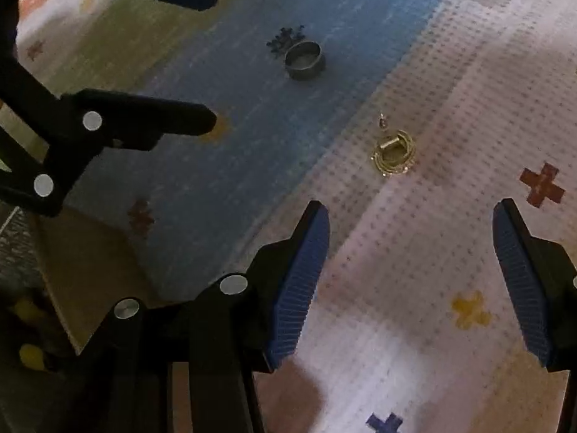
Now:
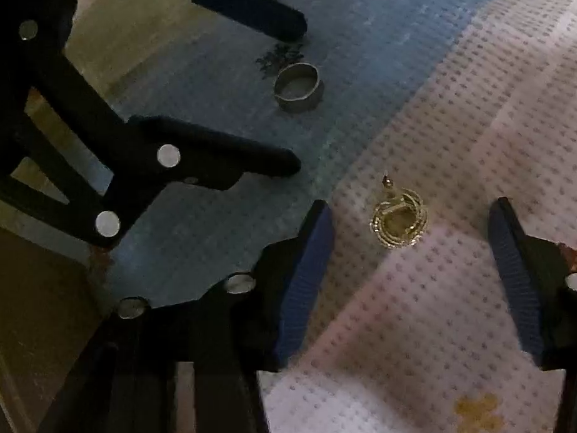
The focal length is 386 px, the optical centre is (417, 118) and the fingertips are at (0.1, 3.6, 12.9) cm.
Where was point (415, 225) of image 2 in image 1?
[406, 156]
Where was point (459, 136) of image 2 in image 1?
[438, 89]
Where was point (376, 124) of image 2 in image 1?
[370, 85]
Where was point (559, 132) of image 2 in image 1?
[517, 83]
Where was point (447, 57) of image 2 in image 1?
[424, 30]
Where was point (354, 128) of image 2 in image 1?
[352, 88]
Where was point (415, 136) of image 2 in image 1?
[402, 91]
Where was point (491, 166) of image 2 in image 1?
[464, 109]
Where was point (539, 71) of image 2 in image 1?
[500, 34]
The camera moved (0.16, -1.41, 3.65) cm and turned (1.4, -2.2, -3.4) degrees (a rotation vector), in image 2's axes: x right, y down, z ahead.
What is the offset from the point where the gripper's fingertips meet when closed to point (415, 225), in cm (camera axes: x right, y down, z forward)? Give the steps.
Same point in image 1: (406, 156)
Lens distortion: small
With the camera's turn undone = (406, 156) rotated by (-1.4, 2.2, 3.4) degrees = (418, 165)
Shift in y = 165 − 225 = -60 px
Pixels from centre = 165 − 118 = 47 px
Depth = (focal length × move down − pixels from centre × move ahead) / shift = (386 × (-1.41) − 47 × 3.65) / (-60) = (-544.26 − 171.55) / (-60) = -715.81 / (-60) = 11.9 cm
Right of the camera = (x − centre x) × depth / focal length = (415 − 417) × 11.9 / 386 = -0.1 cm
Down from the camera = (y − centre y) × depth / focal length = (225 − 118) × 11.9 / 386 = 3.3 cm
From the fingertips = (right, down, depth) − fingertips = (-0.1, 3.3, 11.9) − (0.1, 3.6, 12.9) = (-0.2, -0.3, -1.0) cm
Between the fingers? yes
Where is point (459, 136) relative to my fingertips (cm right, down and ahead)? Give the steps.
Same point in image 1: (438, 89)
Lens distortion: small
With the camera's turn undone = (438, 89) rotated by (-1.4, 2.2, 3.4) degrees = (454, 100)
Shift in y = 100 − 136 = -36 px
Pixels from centre = 100 − 118 = -18 px
Depth = (focal length × move down − pixels from centre × move ahead) / shift = (386 × (-1.41) − (-18) × 3.65) / (-36) = (-544.26 − (-65.7)) / (-36) = -478.56 / (-36) = 13.3 cm
Right of the camera = (x − centre x) × depth / focal length = (459 − 417) × 13.3 / 386 = 1.4 cm
Down from the camera = (y − centre y) × depth / focal length = (136 − 118) × 13.3 / 386 = 0.6 cm
From the fingertips = (right, down, depth) − fingertips = (1.4, 0.6, 13.3) − (0.1, 3.6, 12.9) = (1.3, -3.0, 0.4) cm
Between the fingers? no
